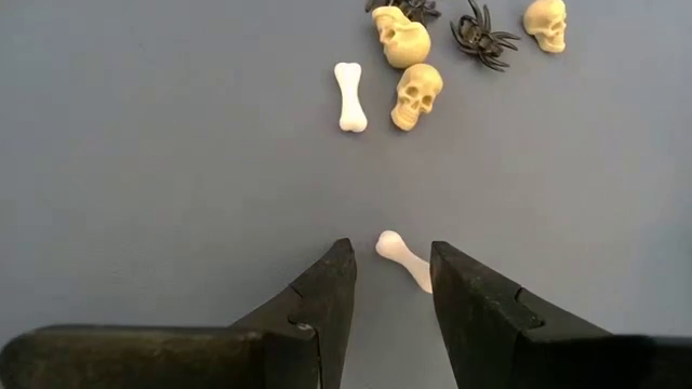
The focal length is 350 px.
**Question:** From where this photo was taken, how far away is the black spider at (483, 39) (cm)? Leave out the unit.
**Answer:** 14.8

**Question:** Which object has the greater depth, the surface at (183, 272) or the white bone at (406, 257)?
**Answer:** white bone at (406, 257)

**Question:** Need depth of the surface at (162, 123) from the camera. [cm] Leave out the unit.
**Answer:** 10.3

